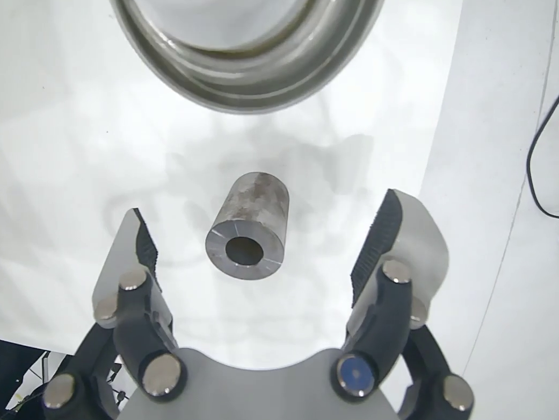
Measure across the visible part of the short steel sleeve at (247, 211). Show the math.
Real size ≈ 5.8 cm
Edge pixels: (241, 279), (252, 172)
Size in pixels = √((252 - 241)² + (279 - 172)²) = 108 px
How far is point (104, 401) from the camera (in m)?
0.065
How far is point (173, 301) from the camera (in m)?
0.240
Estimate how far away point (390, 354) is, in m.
0.065
